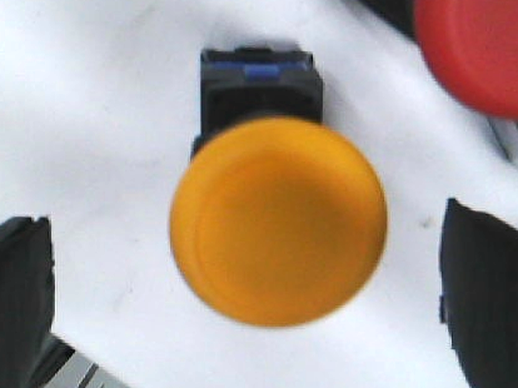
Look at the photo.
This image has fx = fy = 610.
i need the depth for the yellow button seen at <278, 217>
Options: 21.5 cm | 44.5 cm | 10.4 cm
10.4 cm
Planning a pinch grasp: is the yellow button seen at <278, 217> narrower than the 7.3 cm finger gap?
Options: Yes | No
Yes
